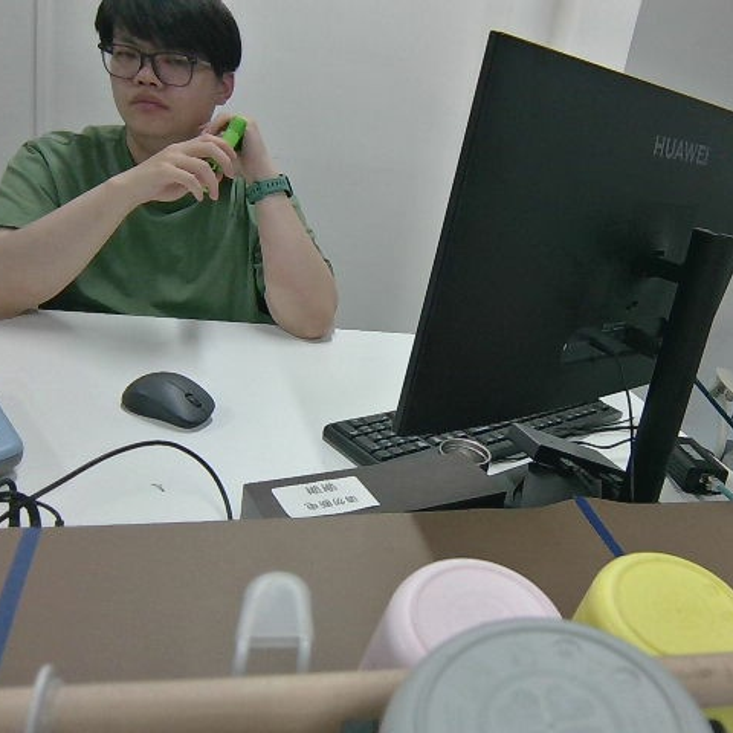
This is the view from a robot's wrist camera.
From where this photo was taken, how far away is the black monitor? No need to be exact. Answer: about 24 inches
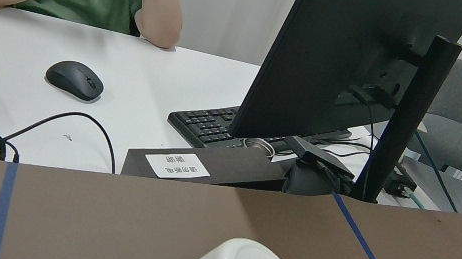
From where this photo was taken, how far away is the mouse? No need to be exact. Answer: about 32 inches
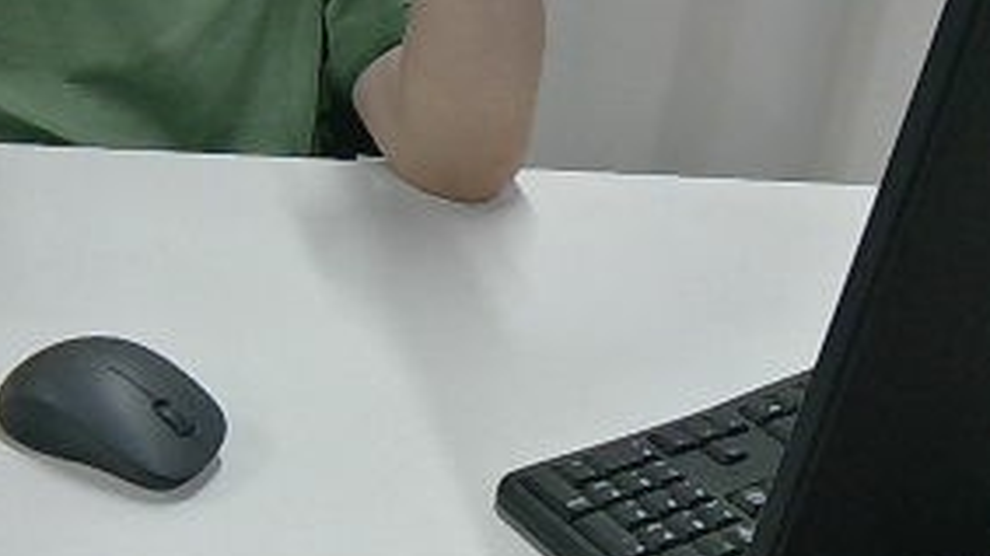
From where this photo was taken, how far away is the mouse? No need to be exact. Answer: about 28 inches
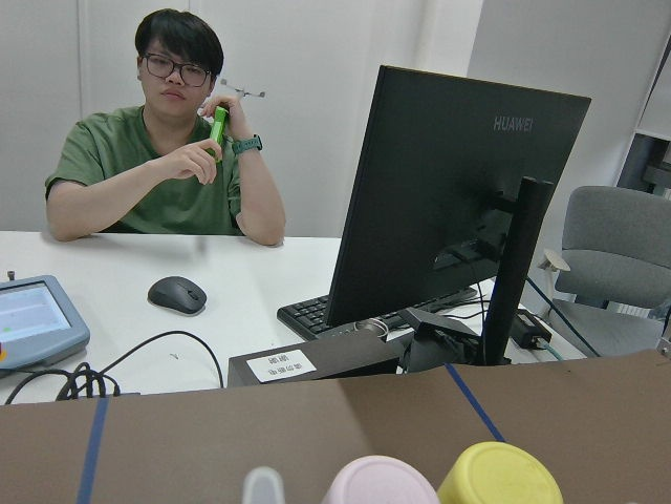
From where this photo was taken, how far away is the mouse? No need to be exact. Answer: about 33 inches
